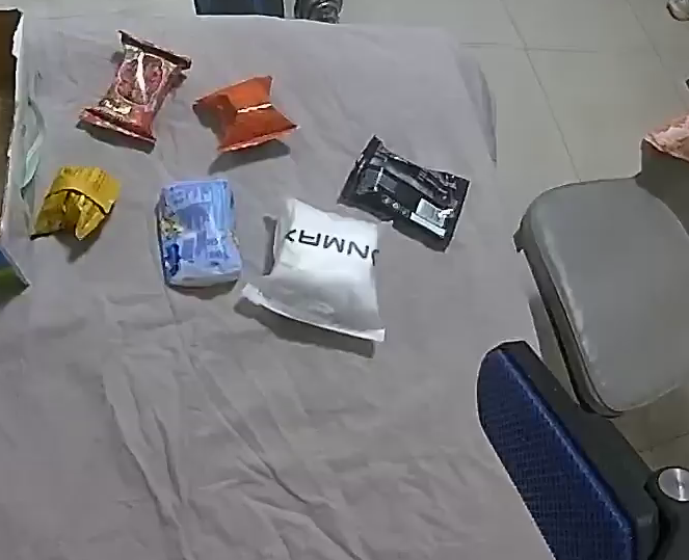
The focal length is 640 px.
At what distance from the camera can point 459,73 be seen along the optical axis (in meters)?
0.73

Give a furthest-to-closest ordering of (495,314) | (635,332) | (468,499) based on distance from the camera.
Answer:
(635,332) > (495,314) > (468,499)

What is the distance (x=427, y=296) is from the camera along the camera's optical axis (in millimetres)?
613

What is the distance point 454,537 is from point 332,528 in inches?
4.35

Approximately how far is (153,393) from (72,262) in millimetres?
143

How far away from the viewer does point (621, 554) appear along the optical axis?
0.08m

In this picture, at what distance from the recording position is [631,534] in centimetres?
8.0

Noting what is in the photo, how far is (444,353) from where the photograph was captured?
0.59 meters

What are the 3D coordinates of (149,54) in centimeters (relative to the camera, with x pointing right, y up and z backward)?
(-19.7, 22.9, -60.4)

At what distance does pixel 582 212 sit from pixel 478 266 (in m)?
0.53

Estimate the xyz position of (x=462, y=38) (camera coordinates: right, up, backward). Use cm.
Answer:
(36.4, 67.6, -174.8)

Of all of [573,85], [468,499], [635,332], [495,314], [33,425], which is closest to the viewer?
[33,425]

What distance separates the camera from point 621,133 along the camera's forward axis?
1753 millimetres

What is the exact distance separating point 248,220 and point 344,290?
122 mm

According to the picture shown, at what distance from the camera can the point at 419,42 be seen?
2.406ft

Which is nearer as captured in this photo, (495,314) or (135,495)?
(135,495)

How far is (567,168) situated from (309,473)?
1.36 m

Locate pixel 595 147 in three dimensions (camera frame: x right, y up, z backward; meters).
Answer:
(0.729, 0.342, -1.705)

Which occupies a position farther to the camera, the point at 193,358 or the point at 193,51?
the point at 193,51

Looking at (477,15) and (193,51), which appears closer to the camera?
(193,51)

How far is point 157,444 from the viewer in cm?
50.9

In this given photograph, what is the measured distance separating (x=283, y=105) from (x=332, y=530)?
42.3cm

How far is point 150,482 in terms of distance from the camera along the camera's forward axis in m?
0.49
